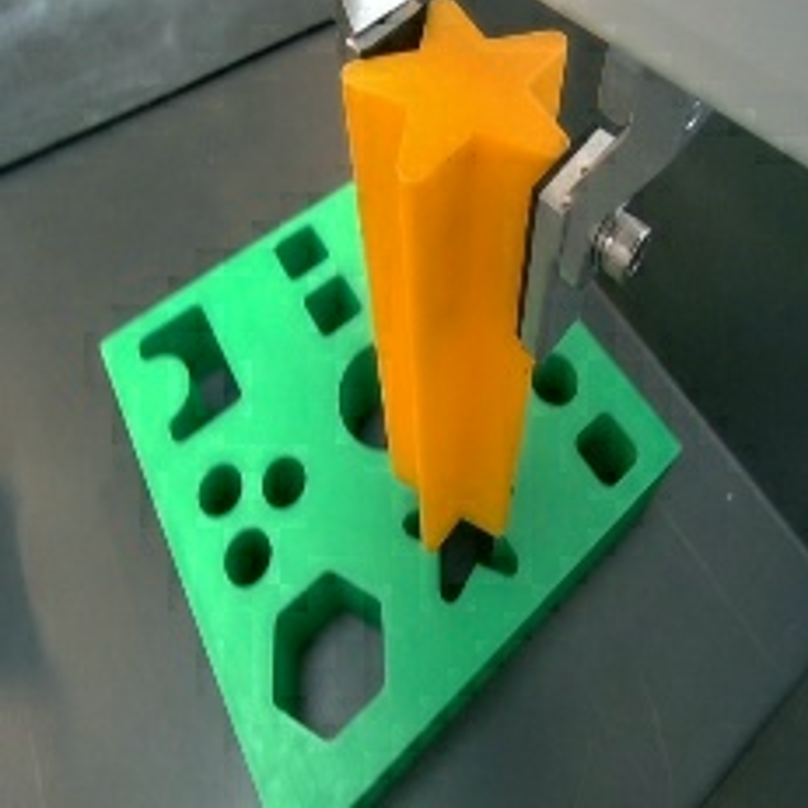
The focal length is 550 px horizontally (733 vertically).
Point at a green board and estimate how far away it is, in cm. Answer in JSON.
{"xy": [250, 397], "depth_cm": 29.1}
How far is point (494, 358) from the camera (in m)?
0.156
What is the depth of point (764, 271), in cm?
29.0
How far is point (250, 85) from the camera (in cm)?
48.4
